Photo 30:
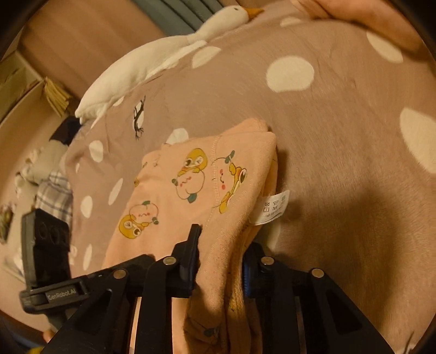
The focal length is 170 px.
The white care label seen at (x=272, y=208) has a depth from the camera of 9 centimeters.
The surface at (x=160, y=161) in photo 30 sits 19 centimeters from the camera.
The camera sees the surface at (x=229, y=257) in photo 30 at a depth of 8 centimeters.
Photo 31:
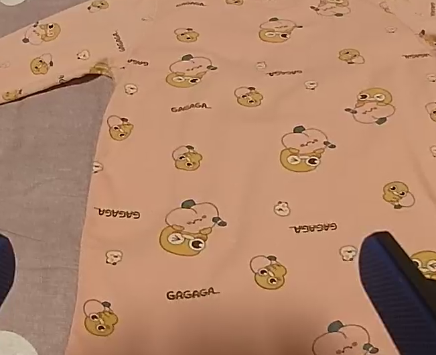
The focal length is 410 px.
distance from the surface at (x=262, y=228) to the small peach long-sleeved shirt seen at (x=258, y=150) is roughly 7 centimeters
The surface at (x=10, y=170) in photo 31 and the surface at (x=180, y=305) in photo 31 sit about 20 centimeters from each other.
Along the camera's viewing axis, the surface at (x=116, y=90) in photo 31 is 38 centimeters out.
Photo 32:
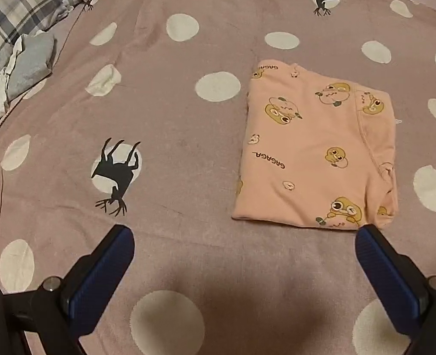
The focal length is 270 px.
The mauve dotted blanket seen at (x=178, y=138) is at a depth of 33 centimeters.
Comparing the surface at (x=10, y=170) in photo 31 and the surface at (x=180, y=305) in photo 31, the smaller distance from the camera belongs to the surface at (x=180, y=305) in photo 31.
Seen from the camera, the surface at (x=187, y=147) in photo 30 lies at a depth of 17 centimeters.
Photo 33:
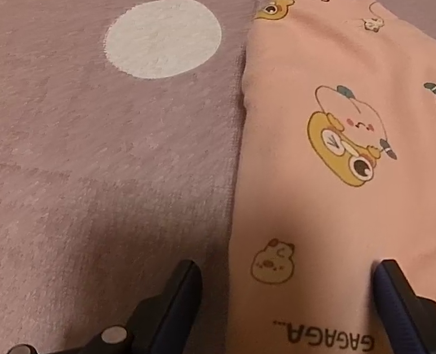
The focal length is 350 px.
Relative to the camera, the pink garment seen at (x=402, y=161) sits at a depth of 13 centimeters.
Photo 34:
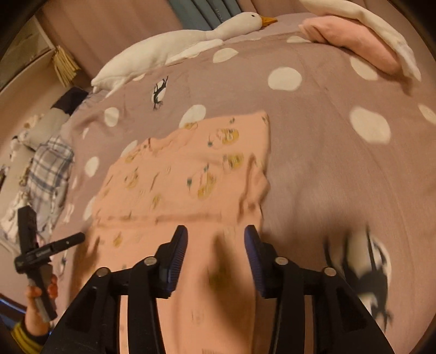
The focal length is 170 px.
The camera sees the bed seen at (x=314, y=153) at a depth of 16 centimeters.
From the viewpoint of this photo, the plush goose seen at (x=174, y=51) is 45 centimeters away.
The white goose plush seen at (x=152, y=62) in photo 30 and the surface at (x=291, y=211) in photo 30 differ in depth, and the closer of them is the surface at (x=291, y=211) in photo 30.
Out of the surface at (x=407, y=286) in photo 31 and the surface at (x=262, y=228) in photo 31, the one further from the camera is the surface at (x=262, y=228) in photo 31.
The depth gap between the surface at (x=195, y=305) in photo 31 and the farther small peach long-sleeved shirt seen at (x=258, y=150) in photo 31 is 7 centimeters.
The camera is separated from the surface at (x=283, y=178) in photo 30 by 12 centimeters.
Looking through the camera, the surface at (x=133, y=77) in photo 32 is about 40 centimeters away.
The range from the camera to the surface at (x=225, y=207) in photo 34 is 18 centimeters.
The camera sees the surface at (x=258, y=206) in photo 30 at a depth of 9 centimeters.
